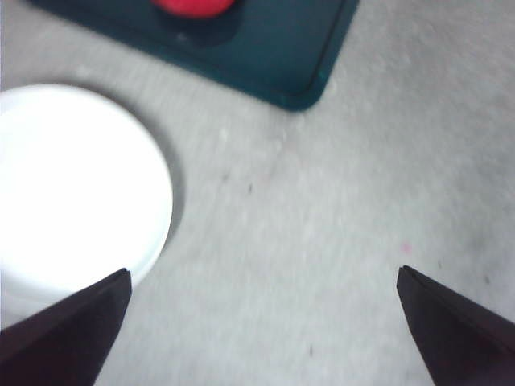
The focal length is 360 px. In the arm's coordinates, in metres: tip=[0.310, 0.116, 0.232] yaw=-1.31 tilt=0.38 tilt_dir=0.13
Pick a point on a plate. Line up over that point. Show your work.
Plate: pixel (73, 185)
Where the gripper would land: (251, 224)
Gap right in the picture ~ -0.149 m
Gap up in the picture ~ 0.034 m
Picture right, in the arm's axes = (cos(yaw), sin(yaw)) = (cos(-1.31), sin(-1.31)) = (0.258, -0.966)
Picture up, in the arm's axes = (-sin(yaw), cos(yaw)) = (0.966, 0.258)
Move = gap right * picture right + gap up * picture up = -0.149 * (0.258, -0.966) + 0.034 * (0.966, 0.258) = (-0.006, 0.153) m
Goal = tip + move = (0.310, 0.116) + (-0.006, 0.153) = (0.304, 0.269) m
Length of the move = sqrt((-0.006)**2 + 0.153**2) = 0.153 m
Lined up to begin with (within 0.02 m)? 0.153 >= 0.02, so no
